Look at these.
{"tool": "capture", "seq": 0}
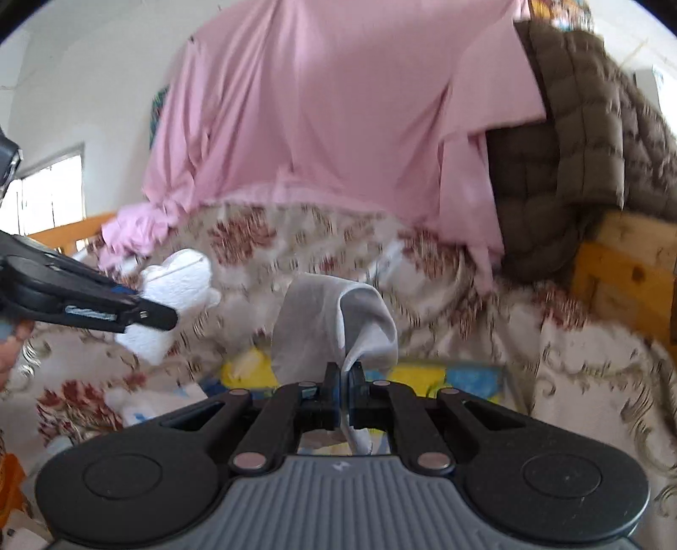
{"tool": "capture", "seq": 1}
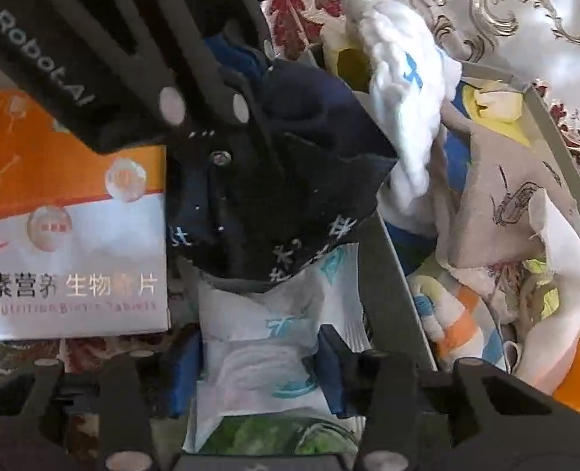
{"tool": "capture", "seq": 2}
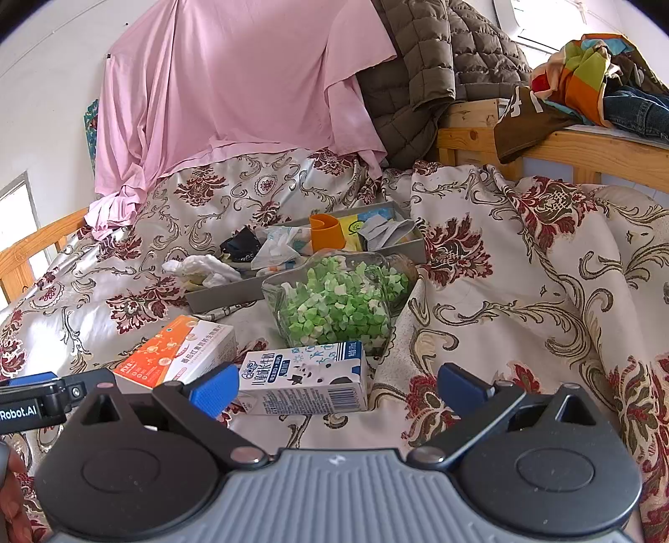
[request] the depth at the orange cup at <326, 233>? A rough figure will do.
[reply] 0.41 meters
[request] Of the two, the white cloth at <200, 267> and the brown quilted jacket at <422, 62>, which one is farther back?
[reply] the brown quilted jacket
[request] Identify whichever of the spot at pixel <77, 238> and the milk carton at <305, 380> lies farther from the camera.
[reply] the spot at pixel <77, 238>
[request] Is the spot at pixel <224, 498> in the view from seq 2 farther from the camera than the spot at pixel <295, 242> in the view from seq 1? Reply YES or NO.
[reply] NO
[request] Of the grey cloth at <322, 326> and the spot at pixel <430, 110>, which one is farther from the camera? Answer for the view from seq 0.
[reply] the spot at pixel <430, 110>
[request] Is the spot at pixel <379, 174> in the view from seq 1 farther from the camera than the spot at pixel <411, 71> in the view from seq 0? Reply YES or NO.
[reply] NO
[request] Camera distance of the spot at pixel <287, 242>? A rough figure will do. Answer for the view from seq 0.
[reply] 0.57 meters
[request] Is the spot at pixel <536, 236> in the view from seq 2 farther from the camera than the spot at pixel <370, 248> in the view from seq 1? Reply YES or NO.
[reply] YES
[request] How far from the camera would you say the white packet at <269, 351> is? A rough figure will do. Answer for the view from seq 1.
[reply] 0.13 meters
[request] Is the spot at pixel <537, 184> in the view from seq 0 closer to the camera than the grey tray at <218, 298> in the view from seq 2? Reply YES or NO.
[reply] NO
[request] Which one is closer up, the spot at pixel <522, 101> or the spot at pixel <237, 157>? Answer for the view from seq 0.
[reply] the spot at pixel <522, 101>
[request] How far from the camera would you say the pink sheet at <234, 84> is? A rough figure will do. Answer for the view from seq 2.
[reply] 0.91 meters
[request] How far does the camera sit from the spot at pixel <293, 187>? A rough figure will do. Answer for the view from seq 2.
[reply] 0.69 meters
